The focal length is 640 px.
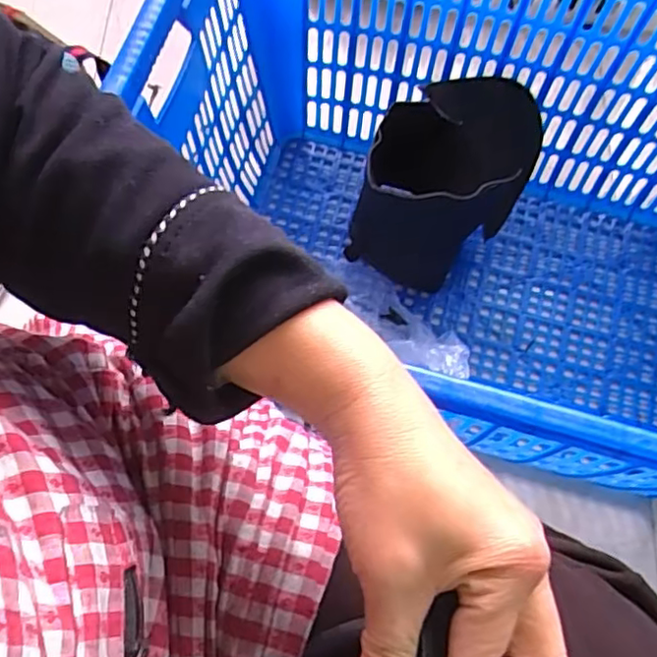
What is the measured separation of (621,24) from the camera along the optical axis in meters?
0.708

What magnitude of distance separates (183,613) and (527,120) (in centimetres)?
75.5

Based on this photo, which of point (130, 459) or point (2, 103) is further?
point (130, 459)

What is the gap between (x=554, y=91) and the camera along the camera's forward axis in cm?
82.2

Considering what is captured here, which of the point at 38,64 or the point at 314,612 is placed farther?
the point at 314,612

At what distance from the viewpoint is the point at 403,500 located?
0.760ft

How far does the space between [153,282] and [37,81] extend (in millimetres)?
101

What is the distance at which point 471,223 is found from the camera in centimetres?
81.1

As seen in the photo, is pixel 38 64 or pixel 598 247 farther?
pixel 598 247

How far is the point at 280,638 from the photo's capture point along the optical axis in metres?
0.322

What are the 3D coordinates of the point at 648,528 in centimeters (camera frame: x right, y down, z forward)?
(40.2, 25.1, 80.2)

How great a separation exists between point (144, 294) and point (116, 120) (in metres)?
0.081

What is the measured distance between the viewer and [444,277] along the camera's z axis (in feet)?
2.921

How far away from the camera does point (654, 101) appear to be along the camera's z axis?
2.577 ft

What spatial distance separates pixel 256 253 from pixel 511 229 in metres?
0.759

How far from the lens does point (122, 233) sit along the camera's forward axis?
26.0 cm

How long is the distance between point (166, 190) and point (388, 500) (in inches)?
6.07

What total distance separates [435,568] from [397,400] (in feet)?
0.206

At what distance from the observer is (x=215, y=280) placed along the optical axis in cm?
24.8

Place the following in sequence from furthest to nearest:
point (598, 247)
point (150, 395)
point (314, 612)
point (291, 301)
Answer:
1. point (598, 247)
2. point (150, 395)
3. point (314, 612)
4. point (291, 301)

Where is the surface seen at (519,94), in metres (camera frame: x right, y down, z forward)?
(0.249, -0.304, 0.833)

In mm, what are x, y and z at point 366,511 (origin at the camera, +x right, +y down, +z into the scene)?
(14, 68, 237)

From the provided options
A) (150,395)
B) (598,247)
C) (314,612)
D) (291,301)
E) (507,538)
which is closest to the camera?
(507,538)
